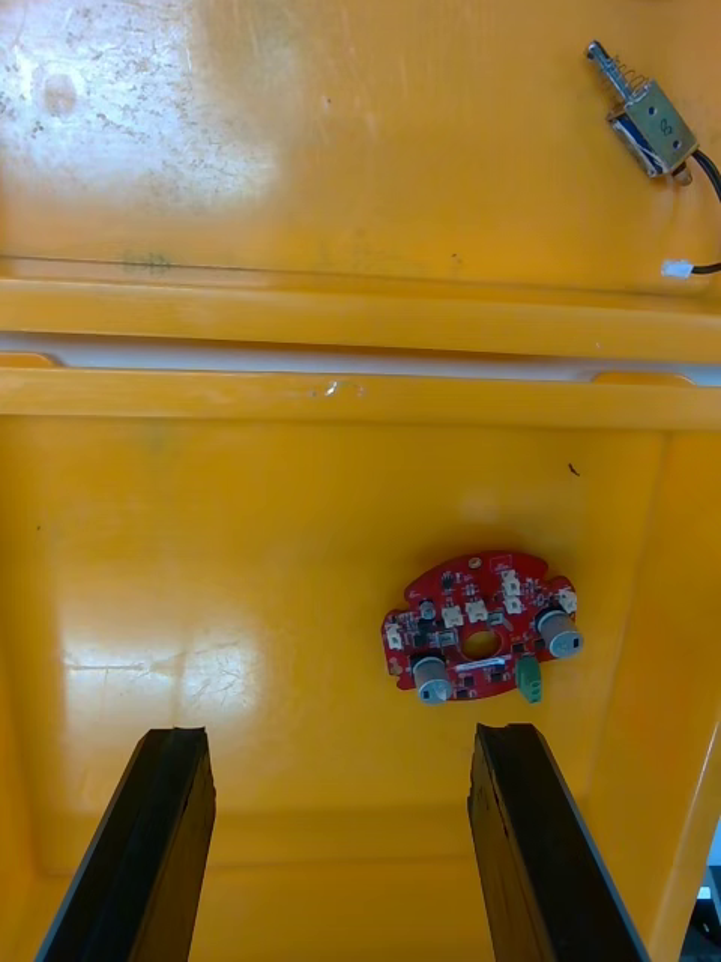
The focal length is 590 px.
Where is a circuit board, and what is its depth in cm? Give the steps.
Location: (502, 603)
Opposite edges: (384, 644), (576, 606)
Span in pixels = √((576 - 384)² + (644 - 606)²) = 196 px
Real span ≈ 8.9 cm
Distance = focal length × real span / span in pixels = 590 × 8.9 / 196 = 26.8 cm
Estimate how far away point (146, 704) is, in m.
0.28
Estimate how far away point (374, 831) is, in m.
0.32
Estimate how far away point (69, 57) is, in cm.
20.1
